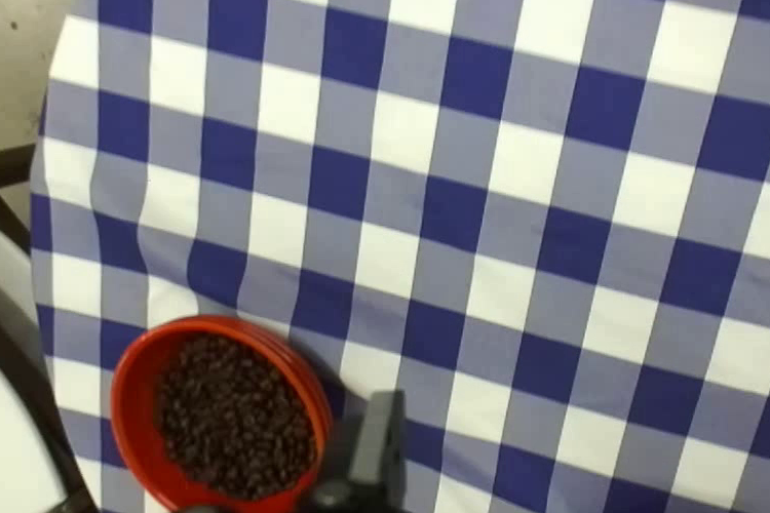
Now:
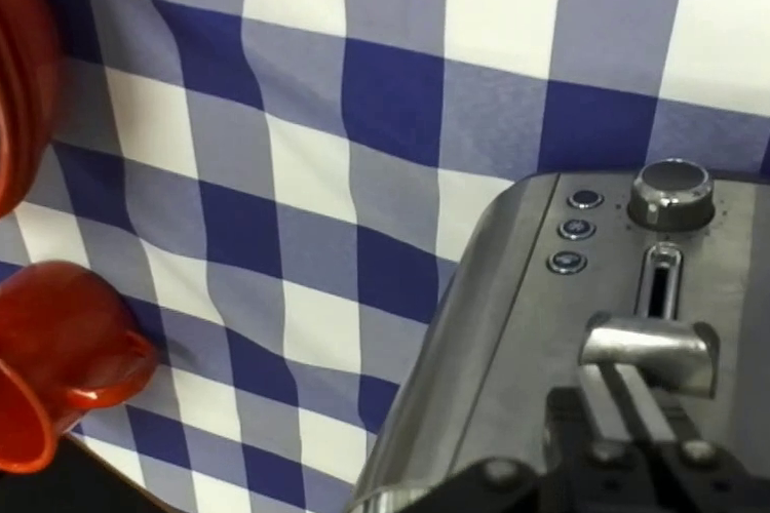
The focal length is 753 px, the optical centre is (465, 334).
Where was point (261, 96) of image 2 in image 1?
[441, 465]
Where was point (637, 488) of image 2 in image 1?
on the gripper
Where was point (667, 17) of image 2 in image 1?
[677, 458]
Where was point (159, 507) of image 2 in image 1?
out of view
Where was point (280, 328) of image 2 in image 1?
out of view
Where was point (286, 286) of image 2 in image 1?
out of view
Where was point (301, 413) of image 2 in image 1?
out of view
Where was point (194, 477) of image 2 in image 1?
out of view
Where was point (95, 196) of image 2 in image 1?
hidden
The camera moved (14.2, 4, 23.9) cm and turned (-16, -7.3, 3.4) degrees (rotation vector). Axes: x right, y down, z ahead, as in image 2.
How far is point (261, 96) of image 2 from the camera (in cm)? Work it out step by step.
Match in image 1: (441, 465)
Lens distortion: small
With the camera's turn undone = (441, 465) rotated by (16, 7.3, -3.4) degrees = (539, 251)
Parallax in x = 539 - 261 = 278 px
Pixels from centre = 539 - 465 = 74 px
Depth = (focal length * move right - pixels from centre * move ahead) / parallax = (753 * 14.2 - 74 * 23.9) / 278 = (10692.6 - 1768.6) / 278 = 8924 / 278 = 32.1 cm
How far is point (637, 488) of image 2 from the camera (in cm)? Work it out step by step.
Match in image 1: it moves with the camera, so can't triangulate
Estimated depth ~ 11.8 cm
